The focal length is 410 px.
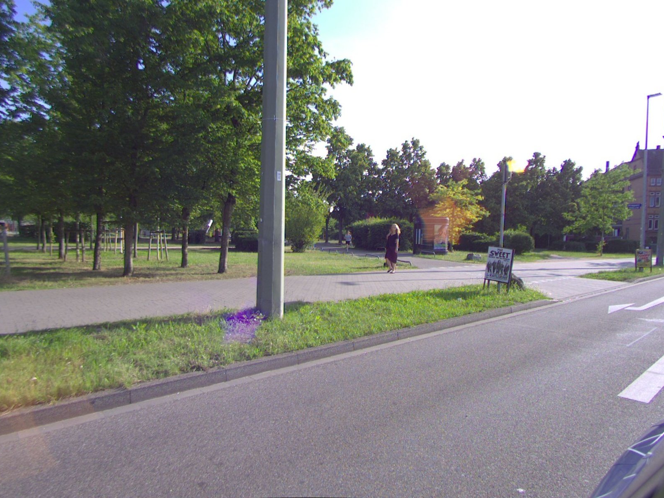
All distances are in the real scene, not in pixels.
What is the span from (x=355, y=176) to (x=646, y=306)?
128ft

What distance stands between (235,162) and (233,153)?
80.4 inches

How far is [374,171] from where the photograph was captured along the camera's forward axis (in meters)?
58.3

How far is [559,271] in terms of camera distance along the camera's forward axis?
60.9ft

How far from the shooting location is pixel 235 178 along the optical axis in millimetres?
11283

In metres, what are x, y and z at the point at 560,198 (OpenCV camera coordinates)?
(30.74, -6.48, 57.14)

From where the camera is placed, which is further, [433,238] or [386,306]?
[433,238]

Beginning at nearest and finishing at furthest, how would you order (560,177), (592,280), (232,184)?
(232,184)
(592,280)
(560,177)

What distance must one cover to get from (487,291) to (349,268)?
548 centimetres

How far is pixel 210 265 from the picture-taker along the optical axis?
50.0 feet

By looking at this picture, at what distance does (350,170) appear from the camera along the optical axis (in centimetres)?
4852

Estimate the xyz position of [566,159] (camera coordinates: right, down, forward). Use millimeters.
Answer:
(33311, -12327, 60413)

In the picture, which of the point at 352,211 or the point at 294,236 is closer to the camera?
the point at 294,236

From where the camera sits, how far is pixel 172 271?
12427mm

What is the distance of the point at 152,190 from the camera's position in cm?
1040

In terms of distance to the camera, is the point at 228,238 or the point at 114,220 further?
the point at 228,238

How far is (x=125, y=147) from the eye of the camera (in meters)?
9.78

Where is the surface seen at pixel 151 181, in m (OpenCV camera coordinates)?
(-4.93, -1.77, 10.96)

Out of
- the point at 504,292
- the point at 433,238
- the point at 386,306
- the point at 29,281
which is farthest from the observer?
the point at 433,238

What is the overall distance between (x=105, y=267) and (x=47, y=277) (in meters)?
3.59

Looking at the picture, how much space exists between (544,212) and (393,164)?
67.9 feet

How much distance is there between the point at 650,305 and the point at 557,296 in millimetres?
1943

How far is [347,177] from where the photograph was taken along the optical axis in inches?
1899
